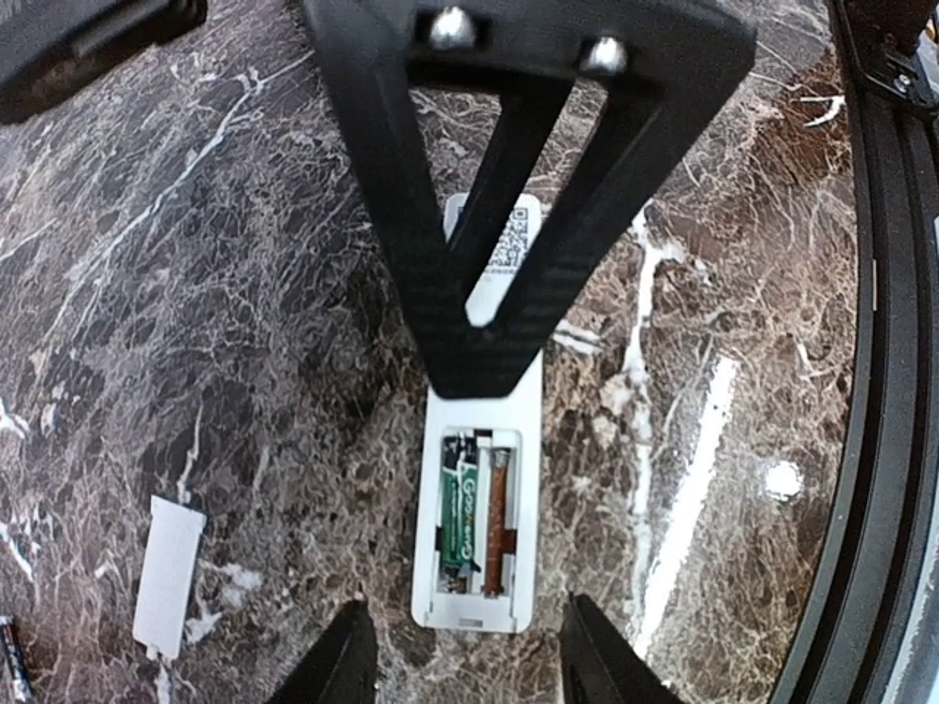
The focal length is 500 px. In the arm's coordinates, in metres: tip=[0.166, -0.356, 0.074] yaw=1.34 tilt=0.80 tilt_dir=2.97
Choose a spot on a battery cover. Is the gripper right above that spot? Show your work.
Battery cover: pixel (169, 572)
Going straight down, the gripper lands at: (478, 598)
Offset right in the image ≈ -0.120 m
Offset up in the image ≈ -0.001 m
Image right, in the arm's axes = (cos(yaw), sin(yaw)) = (cos(1.34), sin(1.34)) = (0.229, 0.973)
Image up, in the arm's axes = (-sin(yaw), cos(yaw)) = (-0.973, 0.229)
Move = offset right · image right + offset up · image up = -0.120 · (0.229, 0.973) + (-0.001) · (-0.973, 0.229) = (-0.027, -0.117) m
New position = tip + move = (0.166, -0.356) + (-0.027, -0.117) = (0.139, -0.473) m
Length of the move = √((-0.027)² + (-0.117)²) = 0.120 m
Lined up (within 0.02 m)? 0.120 ≥ 0.02, so no
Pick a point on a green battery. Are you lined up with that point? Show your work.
Green battery: pixel (462, 506)
Going straight down, the gripper lands at: (478, 598)
Offset right in the image ≈ -0.004 m
Offset up in the image ≈ 0.028 m
Image right, in the arm's axes = (cos(yaw), sin(yaw)) = (cos(1.34), sin(1.34)) = (0.229, 0.973)
Image up, in the arm's axes = (-sin(yaw), cos(yaw)) = (-0.973, 0.229)
Move = offset right · image right + offset up · image up = -0.004 · (0.229, 0.973) + 0.028 · (-0.973, 0.229) = (-0.028, 0.003) m
New position = tip + move = (0.166, -0.356) + (-0.028, 0.003) = (0.138, -0.353) m
Length of the move = √((-0.028)² + 0.003²) = 0.028 m
Lined up (within 0.02 m)? 0.028 ≥ 0.02, so no
